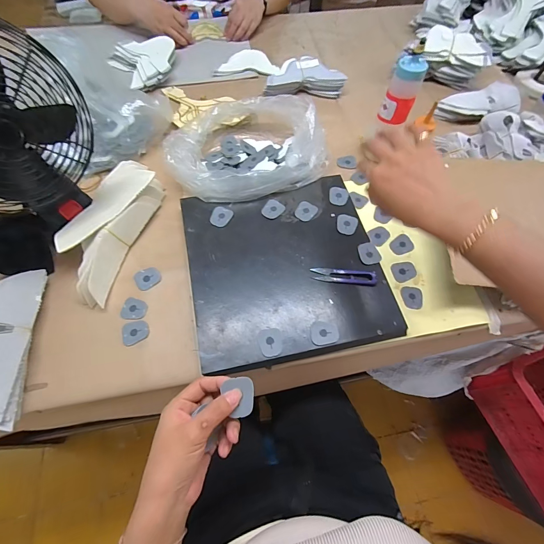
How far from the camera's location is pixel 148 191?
1.719 feet

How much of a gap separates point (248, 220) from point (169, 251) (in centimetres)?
14.4

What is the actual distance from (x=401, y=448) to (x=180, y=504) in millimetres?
1034

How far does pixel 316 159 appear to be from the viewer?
541 mm

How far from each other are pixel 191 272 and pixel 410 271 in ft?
1.17

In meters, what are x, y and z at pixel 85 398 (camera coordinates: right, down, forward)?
(-0.259, 0.176, 0.418)

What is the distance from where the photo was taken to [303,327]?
43.7cm

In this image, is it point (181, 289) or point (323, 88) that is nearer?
point (181, 289)

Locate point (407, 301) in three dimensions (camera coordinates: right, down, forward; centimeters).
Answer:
(21.4, 4.6, 47.8)

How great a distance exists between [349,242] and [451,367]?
1.634 feet

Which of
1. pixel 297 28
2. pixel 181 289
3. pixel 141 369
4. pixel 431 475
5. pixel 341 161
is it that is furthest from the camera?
pixel 431 475

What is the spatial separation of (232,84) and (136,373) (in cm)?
68.6

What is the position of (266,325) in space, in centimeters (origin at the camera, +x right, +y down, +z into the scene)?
(-0.9, 7.7, 43.7)

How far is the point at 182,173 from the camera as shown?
528mm

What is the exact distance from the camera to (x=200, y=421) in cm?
28.0

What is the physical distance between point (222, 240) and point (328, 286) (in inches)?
7.32

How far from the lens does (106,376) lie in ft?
1.40

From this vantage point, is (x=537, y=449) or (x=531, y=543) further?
(x=531, y=543)

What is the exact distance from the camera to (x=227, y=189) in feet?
1.70

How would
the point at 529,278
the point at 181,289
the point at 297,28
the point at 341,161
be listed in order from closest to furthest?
the point at 529,278 < the point at 181,289 < the point at 341,161 < the point at 297,28

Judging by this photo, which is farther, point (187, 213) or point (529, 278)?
point (187, 213)

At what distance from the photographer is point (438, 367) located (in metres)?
0.77

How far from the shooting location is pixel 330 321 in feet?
1.44
